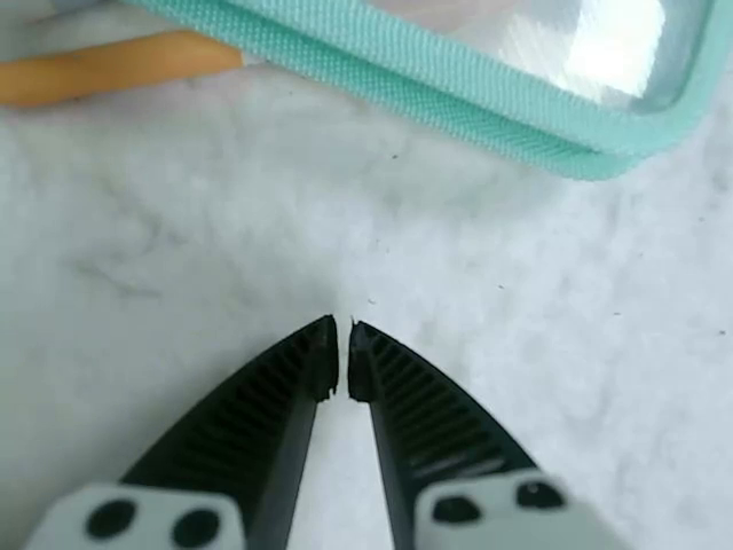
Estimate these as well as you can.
The spot at pixel (678, 218) vs the pencil seen at (116, 68): how much deeper into the scene is the first? I need it in meters.
0.048m more distance.
What's the spatial distance between the spot at pixel (406, 207) and the pencil seen at (116, 68)? I need it in meters.
About 0.090m.
How far is it from the spot at pixel (678, 218) over to the spot at pixel (451, 402)? I need it in meters.
Best guess: 0.130m.
